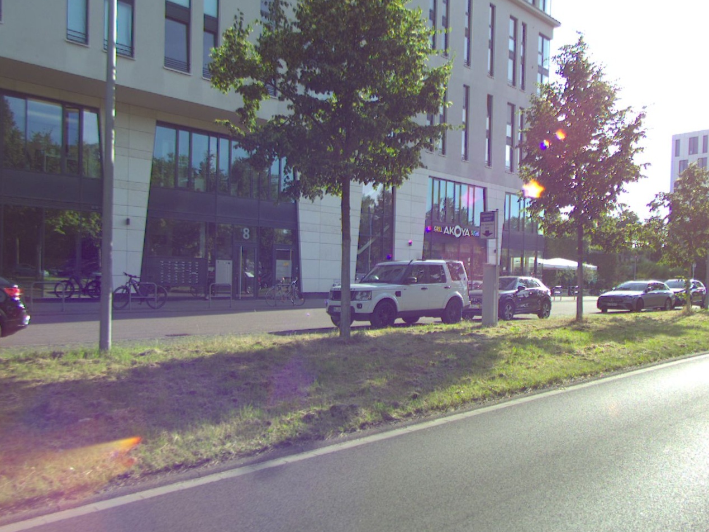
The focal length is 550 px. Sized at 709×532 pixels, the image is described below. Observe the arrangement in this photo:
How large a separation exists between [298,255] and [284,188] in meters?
16.0

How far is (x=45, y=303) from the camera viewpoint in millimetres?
18429

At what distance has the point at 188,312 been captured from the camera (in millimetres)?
17541

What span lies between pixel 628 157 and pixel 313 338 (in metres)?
10.4

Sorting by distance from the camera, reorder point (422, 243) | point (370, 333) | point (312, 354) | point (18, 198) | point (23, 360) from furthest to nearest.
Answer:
1. point (422, 243)
2. point (18, 198)
3. point (370, 333)
4. point (312, 354)
5. point (23, 360)

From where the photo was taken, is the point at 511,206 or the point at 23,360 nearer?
the point at 23,360

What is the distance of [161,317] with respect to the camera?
15880mm

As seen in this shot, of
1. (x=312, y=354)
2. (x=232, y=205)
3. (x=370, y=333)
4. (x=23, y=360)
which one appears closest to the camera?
(x=23, y=360)

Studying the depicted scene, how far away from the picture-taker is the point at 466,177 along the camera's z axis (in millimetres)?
34899

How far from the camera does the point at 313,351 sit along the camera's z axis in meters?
9.71

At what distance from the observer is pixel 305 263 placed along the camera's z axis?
2653cm

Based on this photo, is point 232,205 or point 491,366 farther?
point 232,205

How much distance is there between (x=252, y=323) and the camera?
50.8 feet

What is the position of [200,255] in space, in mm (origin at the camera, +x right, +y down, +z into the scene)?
(-6610, -417, 23716)

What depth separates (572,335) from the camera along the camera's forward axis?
44.0ft

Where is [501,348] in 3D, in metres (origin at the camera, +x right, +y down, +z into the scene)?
(2.89, 1.58, 10.95)

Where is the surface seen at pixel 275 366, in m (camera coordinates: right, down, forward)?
(-1.18, 1.45, 8.20)

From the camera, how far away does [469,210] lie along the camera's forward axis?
3544cm

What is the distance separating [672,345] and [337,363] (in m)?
7.82

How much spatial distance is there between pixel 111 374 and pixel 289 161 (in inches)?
211

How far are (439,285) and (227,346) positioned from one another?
25.9ft

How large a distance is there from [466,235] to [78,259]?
75.2 ft
